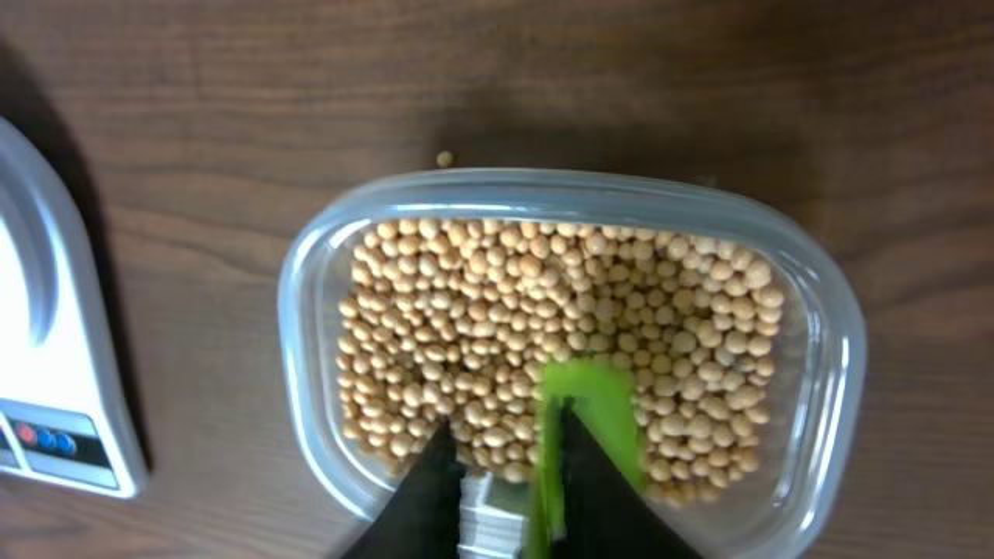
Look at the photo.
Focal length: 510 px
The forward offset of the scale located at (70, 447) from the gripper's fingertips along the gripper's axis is 14.3 cm.
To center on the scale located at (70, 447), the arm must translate left.
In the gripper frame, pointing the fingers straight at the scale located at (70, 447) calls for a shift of 24.0 cm left and 13.5 cm down.
